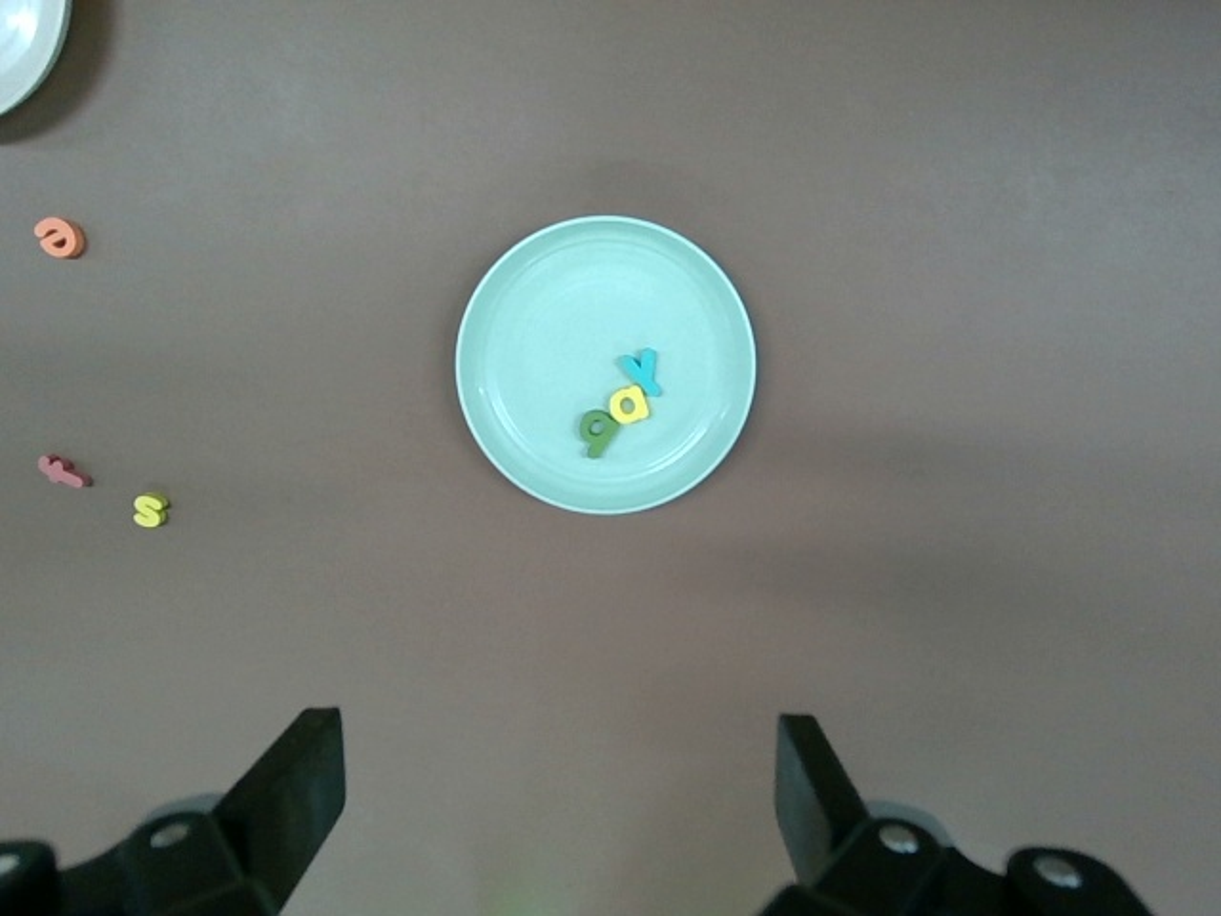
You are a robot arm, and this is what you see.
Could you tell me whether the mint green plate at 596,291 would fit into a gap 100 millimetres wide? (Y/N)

N.

